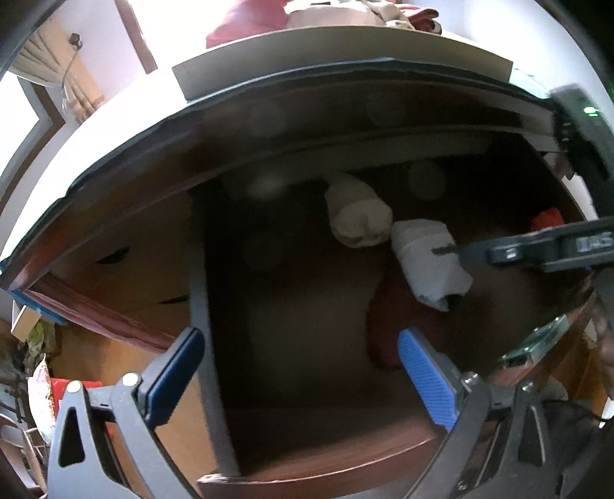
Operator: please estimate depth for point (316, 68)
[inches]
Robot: 3.6
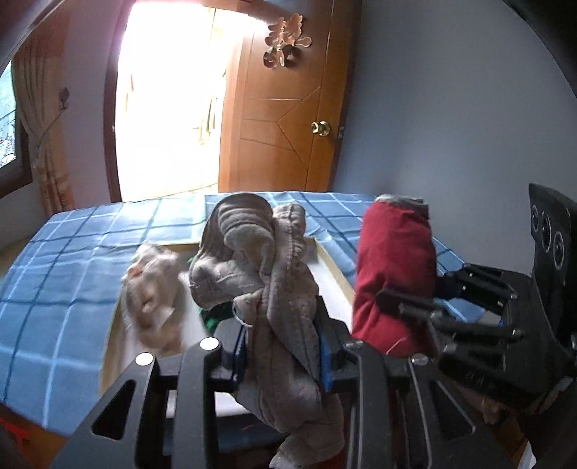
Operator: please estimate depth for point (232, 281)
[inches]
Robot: 4.0
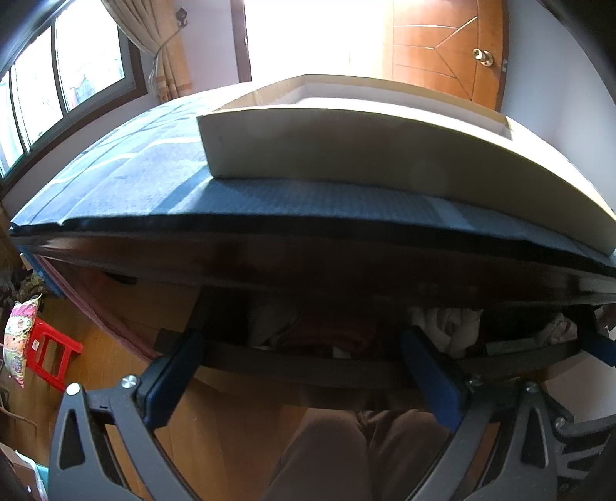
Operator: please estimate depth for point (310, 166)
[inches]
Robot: 3.2
